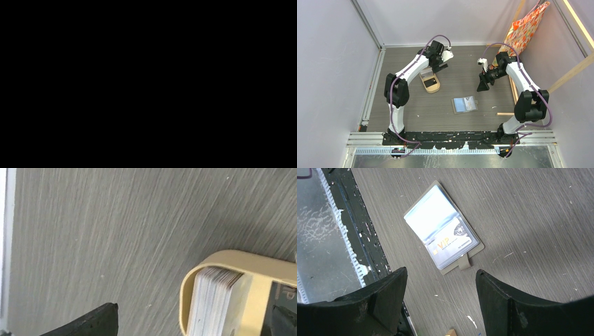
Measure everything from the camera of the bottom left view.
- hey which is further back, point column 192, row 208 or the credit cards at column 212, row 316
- Point column 192, row 208.
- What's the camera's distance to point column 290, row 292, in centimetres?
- 22.4 centimetres.
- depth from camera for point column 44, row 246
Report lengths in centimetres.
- 40.3 centimetres.
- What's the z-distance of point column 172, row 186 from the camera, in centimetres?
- 26.3 centimetres.
